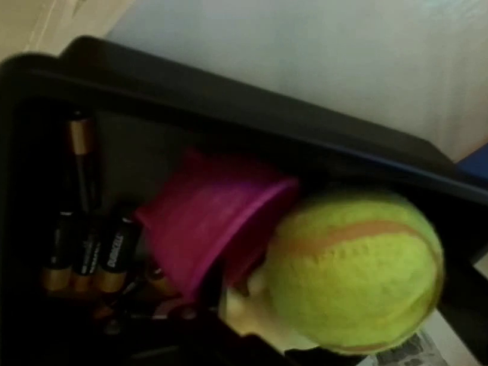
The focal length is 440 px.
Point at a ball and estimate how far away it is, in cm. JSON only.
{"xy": [353, 268], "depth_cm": 13.8}
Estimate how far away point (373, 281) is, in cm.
13.8
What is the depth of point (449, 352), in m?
0.297
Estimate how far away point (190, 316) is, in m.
0.116
